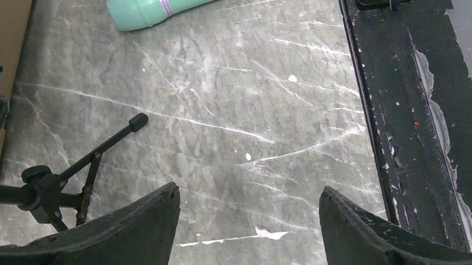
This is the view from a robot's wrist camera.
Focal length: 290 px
Prompt: A horizontal line sweeps down the photo from the top edge. Which of the tripod at 39,198 or the microphone at 139,9 does it touch first?
Response: The microphone.

Prompt: To push the microphone at 139,9 off the nearer of the photo's left and right edges, which side of it do I poke, right or left?
Response: Right.

Prompt: Is more or less of the tripod at 39,198 found on the photo's right half than on its left half?
Response: Less.

Prompt: Moving sideways at a steady speed, the tripod at 39,198 would exit the picture quickest by heading which way, right or left?
Response: Left.

